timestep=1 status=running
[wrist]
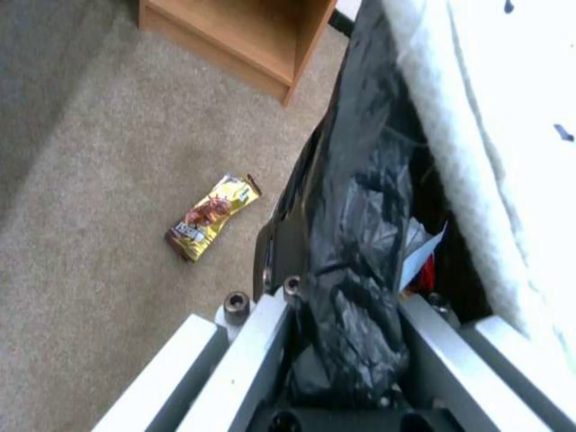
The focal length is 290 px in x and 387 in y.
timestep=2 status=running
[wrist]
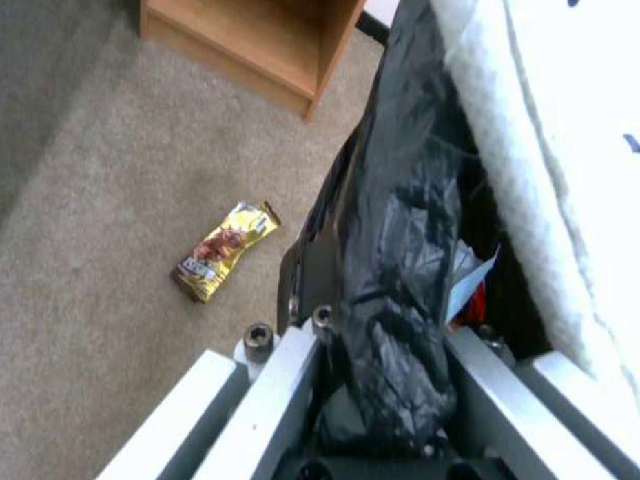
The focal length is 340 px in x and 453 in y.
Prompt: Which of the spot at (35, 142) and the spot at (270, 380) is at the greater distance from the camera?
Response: the spot at (35, 142)

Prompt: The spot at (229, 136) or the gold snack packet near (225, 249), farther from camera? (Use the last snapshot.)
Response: the spot at (229, 136)

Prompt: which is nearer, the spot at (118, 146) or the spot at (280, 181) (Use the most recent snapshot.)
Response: the spot at (118, 146)

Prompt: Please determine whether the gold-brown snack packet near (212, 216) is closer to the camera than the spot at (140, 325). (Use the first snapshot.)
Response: no

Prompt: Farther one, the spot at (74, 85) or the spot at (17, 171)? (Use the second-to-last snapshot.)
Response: the spot at (74, 85)

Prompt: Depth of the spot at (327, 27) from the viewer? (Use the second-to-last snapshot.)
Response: 1.019m

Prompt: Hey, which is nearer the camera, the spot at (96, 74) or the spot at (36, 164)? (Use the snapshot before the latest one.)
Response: the spot at (36, 164)

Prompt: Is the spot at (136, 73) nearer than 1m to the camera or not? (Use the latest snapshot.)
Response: yes

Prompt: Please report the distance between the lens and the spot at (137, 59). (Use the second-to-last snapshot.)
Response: 0.647m

